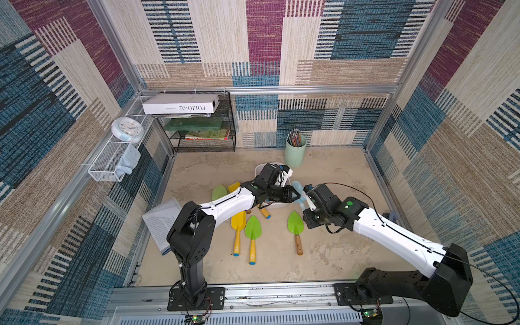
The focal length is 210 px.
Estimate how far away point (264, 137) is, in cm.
121.1
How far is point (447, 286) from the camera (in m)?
0.391
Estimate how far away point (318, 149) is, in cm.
124.2
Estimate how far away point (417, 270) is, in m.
0.451
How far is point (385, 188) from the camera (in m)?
1.107
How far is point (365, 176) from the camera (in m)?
1.108
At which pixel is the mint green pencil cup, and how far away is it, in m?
(294, 155), 1.080 m
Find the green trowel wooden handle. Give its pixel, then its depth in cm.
(295, 224), 92.4 cm
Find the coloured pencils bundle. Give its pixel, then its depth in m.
(294, 136), 1.047 m
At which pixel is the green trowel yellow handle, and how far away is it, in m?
(253, 229), 0.918 m
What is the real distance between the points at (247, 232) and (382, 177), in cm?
80.6
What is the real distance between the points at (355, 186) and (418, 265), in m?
0.647
